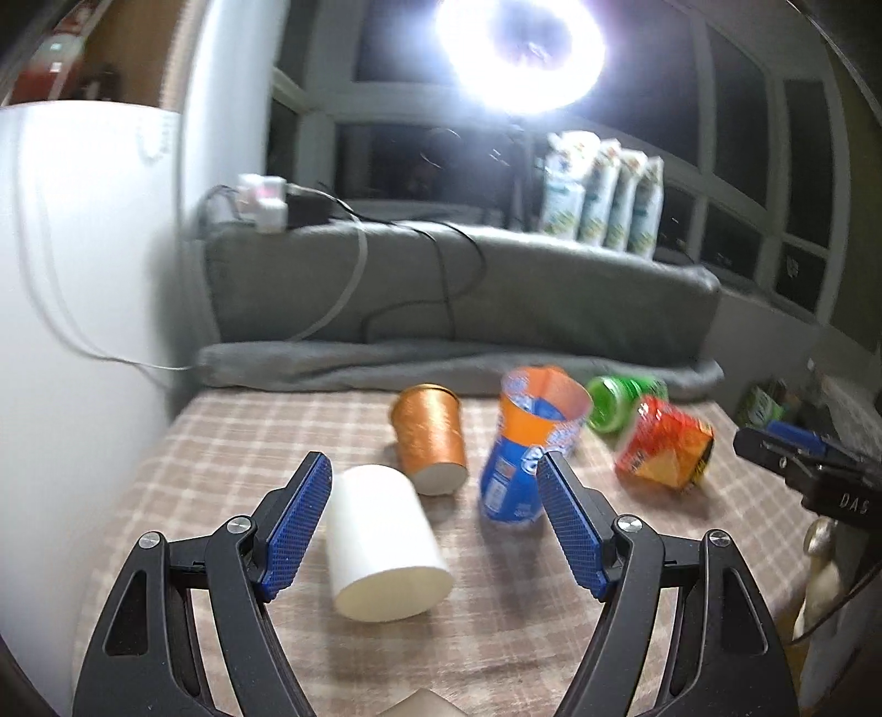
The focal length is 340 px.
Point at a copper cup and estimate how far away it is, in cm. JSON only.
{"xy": [433, 442], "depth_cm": 27.6}
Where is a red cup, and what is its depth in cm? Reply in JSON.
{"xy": [665, 444], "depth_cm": 27.2}
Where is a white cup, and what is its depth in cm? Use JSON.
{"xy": [383, 544], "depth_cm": 16.8}
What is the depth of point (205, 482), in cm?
26.2
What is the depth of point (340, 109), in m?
0.86
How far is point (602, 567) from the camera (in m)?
0.06
